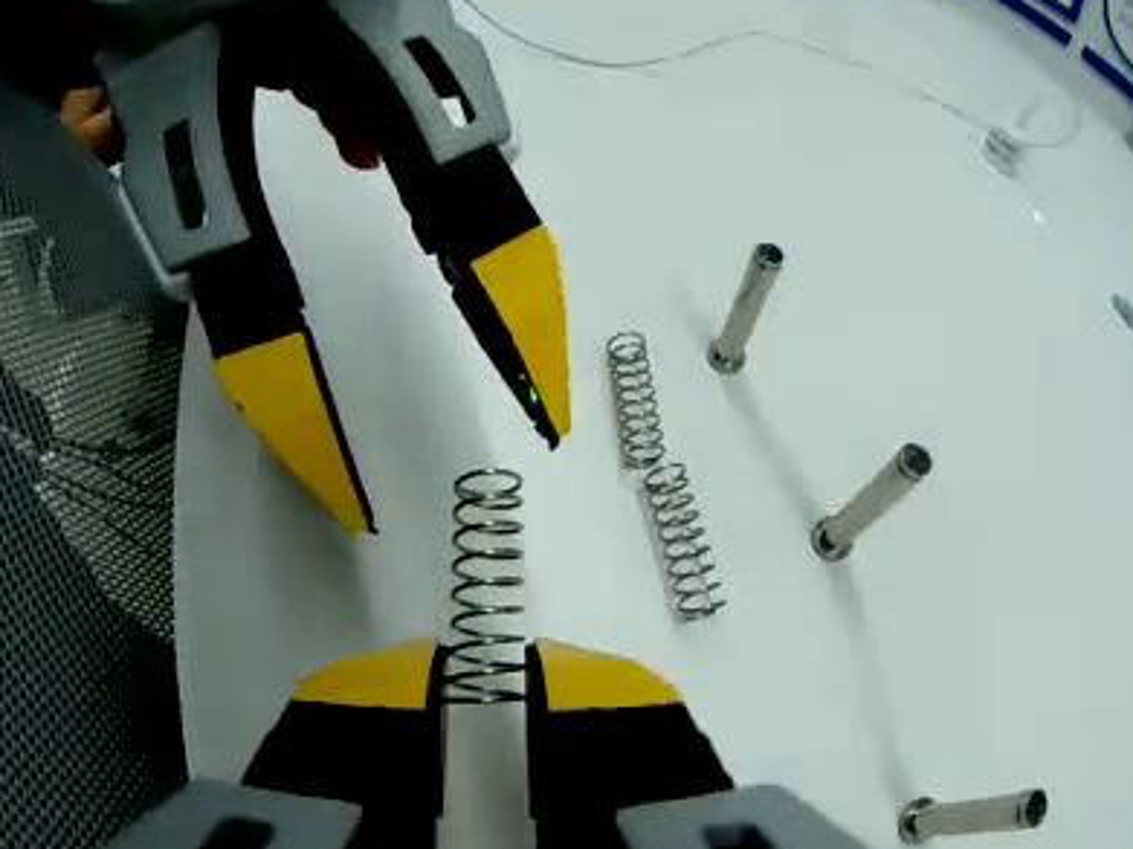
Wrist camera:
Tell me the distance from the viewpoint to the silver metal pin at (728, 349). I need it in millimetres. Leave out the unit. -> 227
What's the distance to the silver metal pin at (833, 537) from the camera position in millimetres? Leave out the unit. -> 179
